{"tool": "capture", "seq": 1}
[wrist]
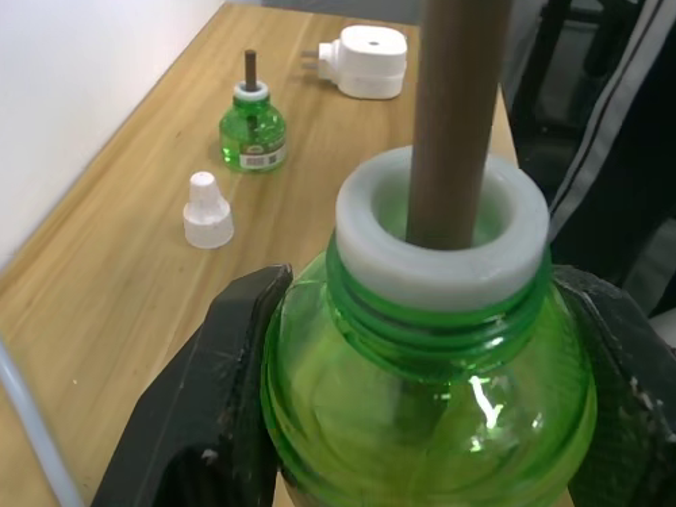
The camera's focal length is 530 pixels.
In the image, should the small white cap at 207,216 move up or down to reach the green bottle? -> up
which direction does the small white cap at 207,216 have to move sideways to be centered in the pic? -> right
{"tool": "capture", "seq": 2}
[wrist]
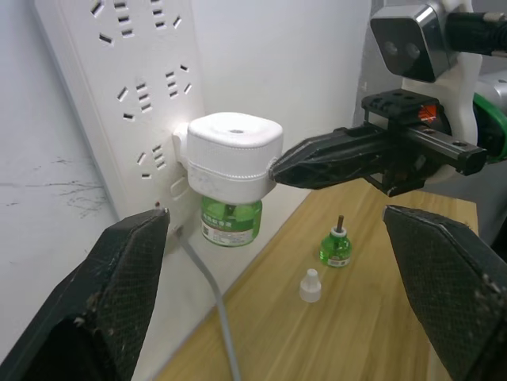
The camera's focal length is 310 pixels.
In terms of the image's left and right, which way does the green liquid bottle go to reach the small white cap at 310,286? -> right
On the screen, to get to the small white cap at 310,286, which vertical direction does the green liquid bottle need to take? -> down
